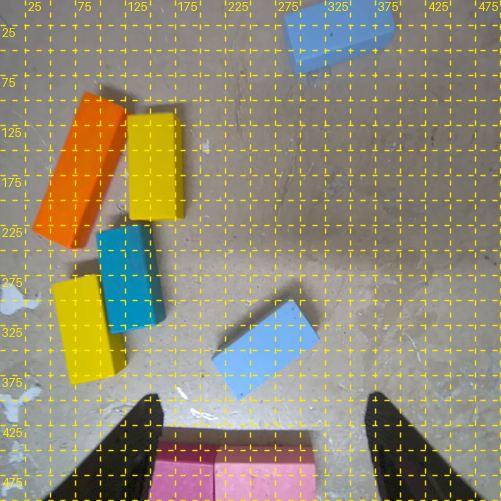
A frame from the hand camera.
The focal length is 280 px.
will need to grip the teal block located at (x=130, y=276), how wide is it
34 mm, roughly.

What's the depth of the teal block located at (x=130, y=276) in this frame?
Around 172 mm.

